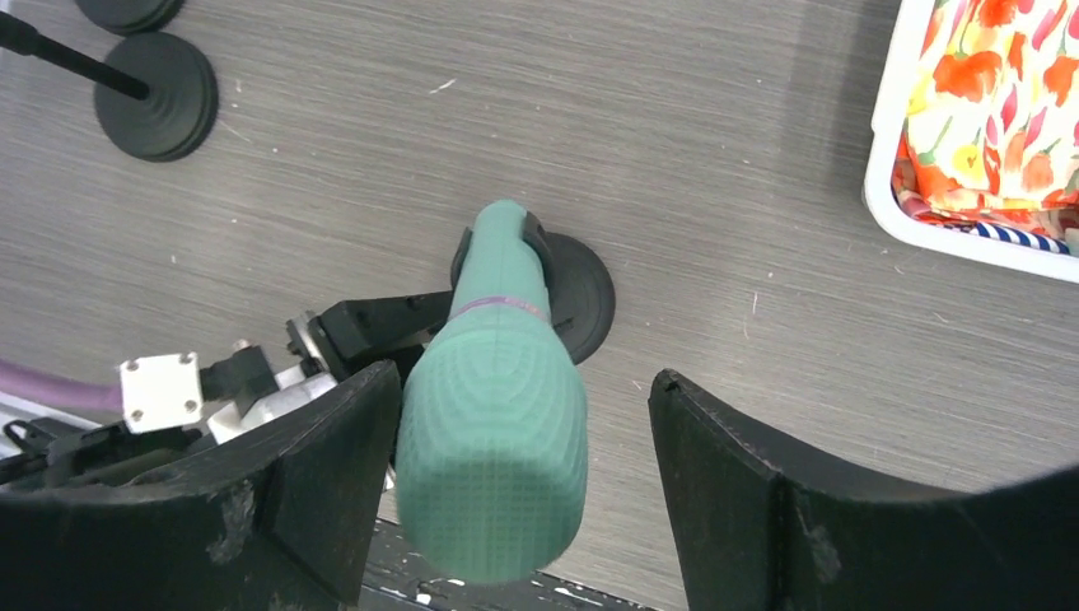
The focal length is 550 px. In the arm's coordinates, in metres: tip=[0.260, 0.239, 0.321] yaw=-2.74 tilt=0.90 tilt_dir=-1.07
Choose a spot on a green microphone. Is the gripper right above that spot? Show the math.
Green microphone: pixel (493, 438)
Going straight down, the gripper lands at: (576, 340)
Offset right in the image ≈ 0.000 m
Offset up in the image ≈ -0.007 m
Image right, in the arm's axes = (cos(yaw), sin(yaw)) = (cos(-2.74), sin(-2.74)) = (-0.920, -0.391)
Image up, in the arm's axes = (-sin(yaw), cos(yaw)) = (0.391, -0.920)
Move = offset right * image right + offset up * image up = 0.000 * (-0.920, -0.391) + (-0.007) * (0.391, -0.920) = (-0.003, 0.006) m
New position = tip + move = (0.260, 0.239) + (-0.003, 0.006) = (0.257, 0.245) m
Length of the move = sqrt((-0.003)^2 + 0.006^2) = 0.007 m
Lined up (within 0.02 m)? 0.007 < 0.02, so yes
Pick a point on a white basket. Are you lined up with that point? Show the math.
White basket: pixel (965, 245)
Going straight down, the gripper lands at: (576, 340)
Offset right in the image ≈ 0.234 m
Offset up in the image ≈ 0.059 m
Image right, in the arm's axes = (cos(yaw), sin(yaw)) = (cos(-2.74), sin(-2.74)) = (-0.920, -0.391)
Image up, in the arm's axes = (-sin(yaw), cos(yaw)) = (0.391, -0.920)
Move = offset right * image right + offset up * image up = 0.234 * (-0.920, -0.391) + 0.059 * (0.391, -0.920) = (-0.192, -0.146) m
New position = tip + move = (0.260, 0.239) + (-0.192, -0.146) = (0.068, 0.093) m
Length of the move = sqrt((-0.192)^2 + (-0.146)^2) = 0.241 m
Lined up (within 0.02 m)? 0.241 >= 0.02, so no
